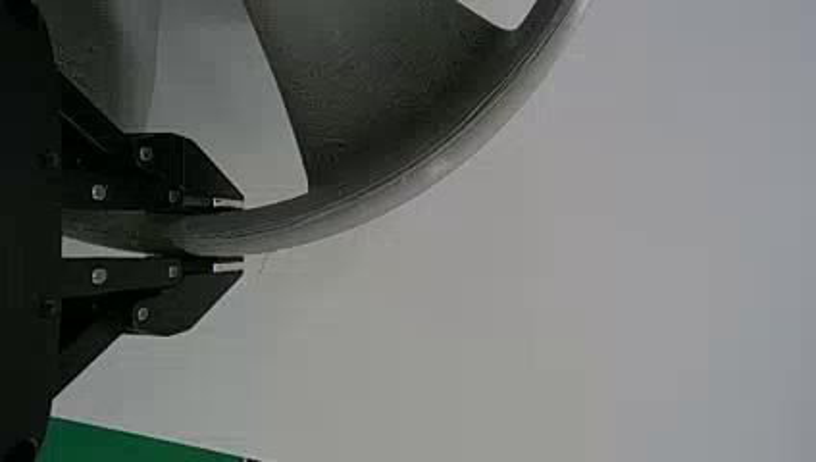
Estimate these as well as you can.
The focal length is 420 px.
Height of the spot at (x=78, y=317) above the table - 14.3 centimetres
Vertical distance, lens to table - 24.1 centimetres
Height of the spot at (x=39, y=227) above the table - 17.0 centimetres
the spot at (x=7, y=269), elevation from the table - 17.7 centimetres
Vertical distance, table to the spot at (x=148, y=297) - 13.3 centimetres
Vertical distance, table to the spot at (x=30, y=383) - 17.5 centimetres
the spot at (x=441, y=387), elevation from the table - 0.0 centimetres
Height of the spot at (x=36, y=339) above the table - 17.4 centimetres
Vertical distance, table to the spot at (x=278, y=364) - 0.0 centimetres
